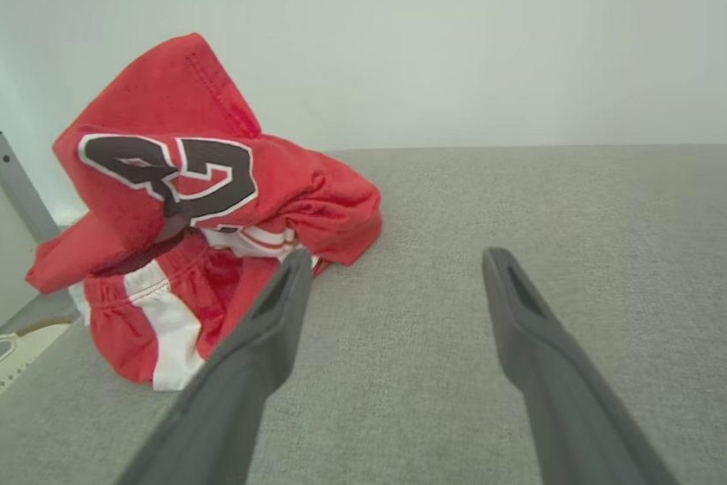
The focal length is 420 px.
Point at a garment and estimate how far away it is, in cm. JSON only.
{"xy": [167, 155], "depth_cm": 21.4}
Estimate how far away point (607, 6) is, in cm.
53.6
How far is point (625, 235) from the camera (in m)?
0.30
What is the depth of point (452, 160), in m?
0.45
